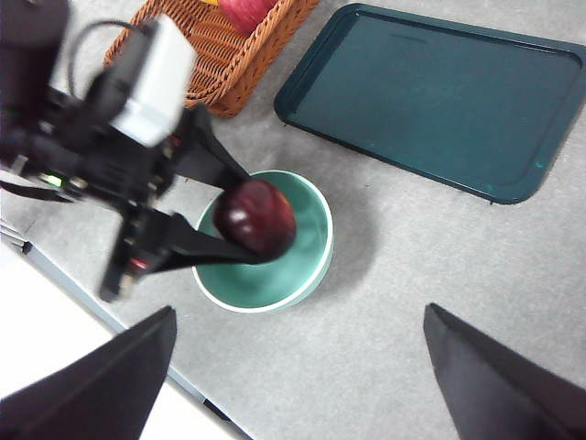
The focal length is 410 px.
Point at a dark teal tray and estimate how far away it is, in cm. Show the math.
Position in the image: (439, 92)
Edges: (314, 41), (567, 134)
Size in the image = √((567 − 314)² + (134 − 41)²) = 270 px
True size ≈ 26.9 cm
Depth = focal length × true size ÷ size in the image = 410 × 26.9 ÷ 270 = 40.8 cm
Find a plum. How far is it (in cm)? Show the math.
Position in the image: (258, 217)
Edges: (229, 191), (287, 250)
Size in the image = √((287 − 229)² + (250 − 191)²) = 83 px
True size ≈ 6.2 cm
Depth = focal length × true size ÷ size in the image = 410 × 6.2 ÷ 83 = 30.6 cm
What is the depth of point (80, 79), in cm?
58.5
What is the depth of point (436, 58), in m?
0.403
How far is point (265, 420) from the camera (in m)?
0.319
